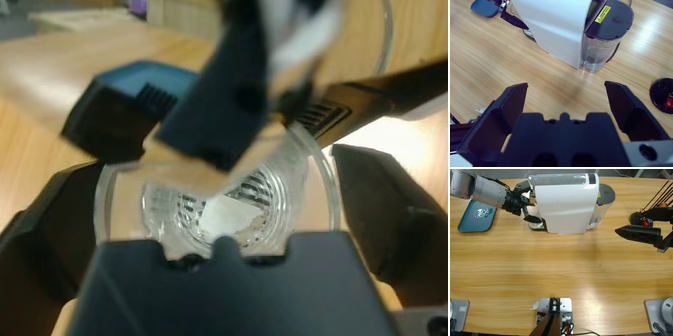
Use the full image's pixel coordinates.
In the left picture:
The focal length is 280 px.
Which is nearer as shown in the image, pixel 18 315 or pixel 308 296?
pixel 308 296

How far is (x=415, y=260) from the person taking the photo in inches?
3.07

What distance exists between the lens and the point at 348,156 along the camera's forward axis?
10.6cm

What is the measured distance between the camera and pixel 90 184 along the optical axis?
3.83 inches

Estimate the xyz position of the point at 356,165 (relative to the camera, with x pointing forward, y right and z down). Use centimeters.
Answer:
(10.2, 4.8, -0.1)

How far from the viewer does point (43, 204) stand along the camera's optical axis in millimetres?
78

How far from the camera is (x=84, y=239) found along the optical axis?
0.297ft

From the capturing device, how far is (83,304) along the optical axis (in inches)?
1.81

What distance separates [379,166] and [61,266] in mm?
101

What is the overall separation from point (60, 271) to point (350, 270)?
76 mm

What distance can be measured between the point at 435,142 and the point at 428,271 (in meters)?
0.148

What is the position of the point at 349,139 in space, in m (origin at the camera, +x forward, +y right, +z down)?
(0.189, 0.085, -0.019)

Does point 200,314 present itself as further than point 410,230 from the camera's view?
No

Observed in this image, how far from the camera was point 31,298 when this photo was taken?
7.1 centimetres

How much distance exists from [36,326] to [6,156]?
0.171 m

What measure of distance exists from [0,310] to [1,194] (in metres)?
0.171

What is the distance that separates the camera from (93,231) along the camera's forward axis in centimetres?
9.6

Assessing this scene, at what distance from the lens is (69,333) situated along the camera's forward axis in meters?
0.043

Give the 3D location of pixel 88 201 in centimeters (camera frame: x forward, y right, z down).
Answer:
(9.5, -4.7, 1.1)

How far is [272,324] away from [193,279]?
15 millimetres

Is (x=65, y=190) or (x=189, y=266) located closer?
(x=189, y=266)
